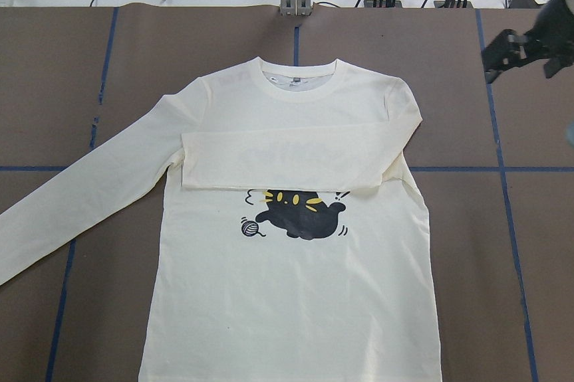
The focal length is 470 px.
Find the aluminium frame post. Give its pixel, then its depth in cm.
(295, 0), 99.0 cm
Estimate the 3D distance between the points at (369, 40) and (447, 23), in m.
0.178
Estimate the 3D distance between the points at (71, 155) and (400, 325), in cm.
69.5
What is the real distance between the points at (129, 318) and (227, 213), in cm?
24.8
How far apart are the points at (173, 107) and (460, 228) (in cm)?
60.3
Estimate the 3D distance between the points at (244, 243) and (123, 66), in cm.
47.7
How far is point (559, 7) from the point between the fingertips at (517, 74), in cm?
16.2
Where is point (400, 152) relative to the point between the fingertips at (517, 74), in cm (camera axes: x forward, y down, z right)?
20.5, 8.3, -13.0
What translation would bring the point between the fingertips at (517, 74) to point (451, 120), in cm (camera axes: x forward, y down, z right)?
25.8, 1.0, -1.5
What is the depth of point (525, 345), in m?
0.787
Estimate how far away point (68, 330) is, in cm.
78.8
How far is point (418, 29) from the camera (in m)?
1.025
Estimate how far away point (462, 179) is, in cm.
89.4
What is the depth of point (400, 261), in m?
0.829
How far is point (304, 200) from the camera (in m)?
0.868
